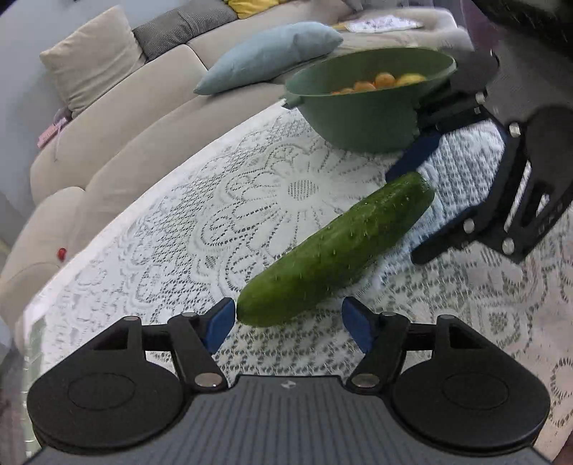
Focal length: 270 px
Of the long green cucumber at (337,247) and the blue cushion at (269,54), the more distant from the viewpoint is the blue cushion.
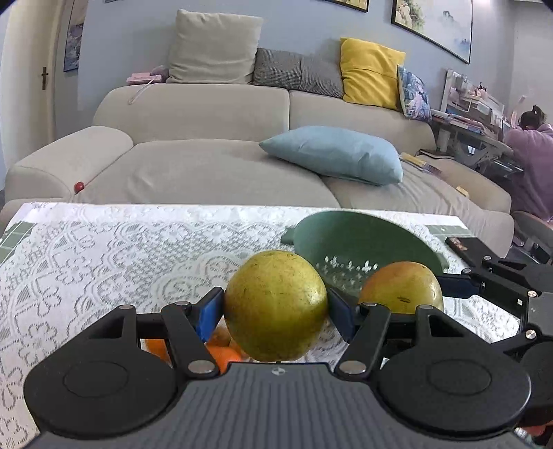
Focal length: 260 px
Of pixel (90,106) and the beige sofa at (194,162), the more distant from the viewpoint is pixel (90,106).
